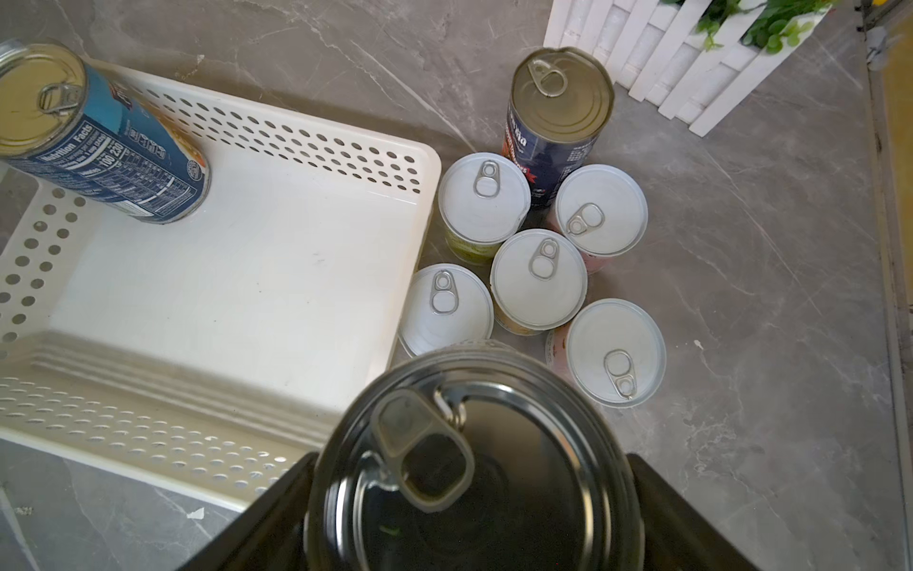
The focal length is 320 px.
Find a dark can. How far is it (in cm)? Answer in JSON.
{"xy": [562, 93], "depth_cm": 22.9}
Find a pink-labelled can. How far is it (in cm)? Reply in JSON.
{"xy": [597, 212], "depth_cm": 26.3}
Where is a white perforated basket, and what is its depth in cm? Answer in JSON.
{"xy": [198, 338], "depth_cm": 29.6}
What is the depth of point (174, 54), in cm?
35.4
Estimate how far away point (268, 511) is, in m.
0.072
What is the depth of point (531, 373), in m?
0.082
